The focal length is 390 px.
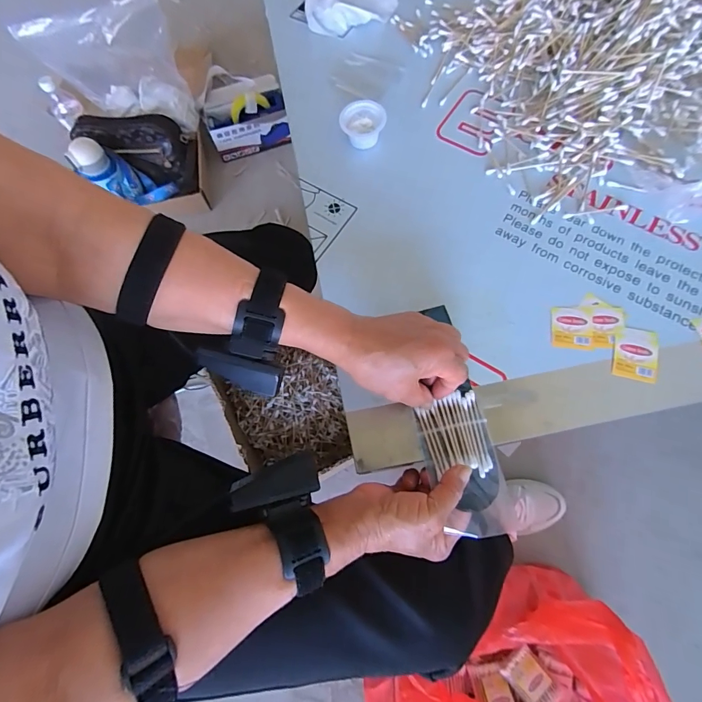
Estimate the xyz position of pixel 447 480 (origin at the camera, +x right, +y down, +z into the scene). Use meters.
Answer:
(0.082, 0.109, 0.330)

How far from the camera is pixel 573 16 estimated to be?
461 mm

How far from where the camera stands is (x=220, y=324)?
0.295 m

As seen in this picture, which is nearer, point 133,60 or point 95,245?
point 95,245

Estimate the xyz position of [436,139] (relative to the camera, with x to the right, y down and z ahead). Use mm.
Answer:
(105, -259, 478)

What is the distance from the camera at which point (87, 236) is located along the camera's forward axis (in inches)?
9.44

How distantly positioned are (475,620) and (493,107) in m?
0.552

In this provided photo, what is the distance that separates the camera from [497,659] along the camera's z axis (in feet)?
1.894

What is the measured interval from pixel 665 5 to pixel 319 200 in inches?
16.21

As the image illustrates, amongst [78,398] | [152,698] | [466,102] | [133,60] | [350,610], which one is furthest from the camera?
[133,60]

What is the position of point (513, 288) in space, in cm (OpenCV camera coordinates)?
(17.0, -6.5, 40.9)

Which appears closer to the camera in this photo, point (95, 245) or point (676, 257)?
point (95, 245)

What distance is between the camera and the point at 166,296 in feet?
0.882

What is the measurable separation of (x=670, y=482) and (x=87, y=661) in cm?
94.2

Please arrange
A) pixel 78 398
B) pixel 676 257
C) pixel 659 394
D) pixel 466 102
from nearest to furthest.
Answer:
pixel 78 398 < pixel 659 394 < pixel 676 257 < pixel 466 102

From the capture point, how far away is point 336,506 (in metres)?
0.315

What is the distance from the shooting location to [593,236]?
0.421 m

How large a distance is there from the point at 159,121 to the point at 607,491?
4.107 ft

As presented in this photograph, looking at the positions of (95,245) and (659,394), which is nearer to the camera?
(95,245)

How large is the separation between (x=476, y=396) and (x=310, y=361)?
0.456m

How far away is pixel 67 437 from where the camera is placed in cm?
26.2

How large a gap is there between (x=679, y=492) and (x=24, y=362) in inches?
39.64

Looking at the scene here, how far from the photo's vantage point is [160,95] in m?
0.921
